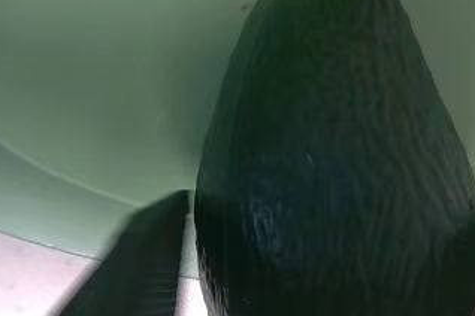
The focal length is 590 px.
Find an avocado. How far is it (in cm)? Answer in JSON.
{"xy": [341, 227], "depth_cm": 9.6}
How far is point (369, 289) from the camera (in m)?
0.096
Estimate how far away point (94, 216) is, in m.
0.146
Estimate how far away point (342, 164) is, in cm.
9.7
